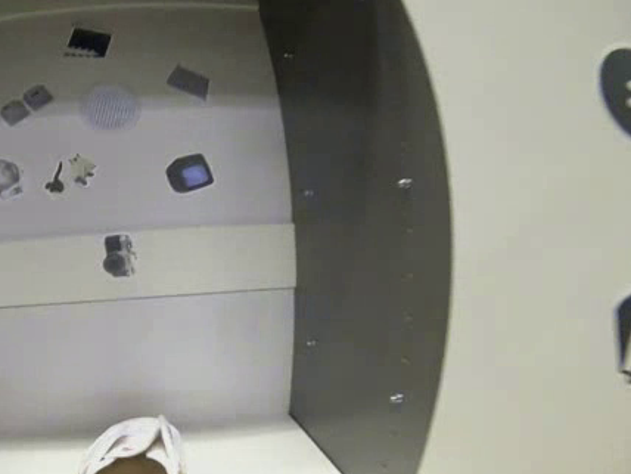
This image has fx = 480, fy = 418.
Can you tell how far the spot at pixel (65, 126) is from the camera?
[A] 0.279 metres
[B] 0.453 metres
[B]
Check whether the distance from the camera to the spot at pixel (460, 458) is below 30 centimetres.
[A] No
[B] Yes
[B]
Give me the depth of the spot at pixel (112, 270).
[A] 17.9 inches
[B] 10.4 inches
[A]
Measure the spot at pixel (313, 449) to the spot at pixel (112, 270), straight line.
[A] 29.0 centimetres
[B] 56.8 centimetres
[A]
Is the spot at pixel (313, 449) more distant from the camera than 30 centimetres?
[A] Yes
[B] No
[A]
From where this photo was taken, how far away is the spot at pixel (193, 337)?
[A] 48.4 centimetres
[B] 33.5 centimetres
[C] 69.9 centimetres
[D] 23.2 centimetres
[A]
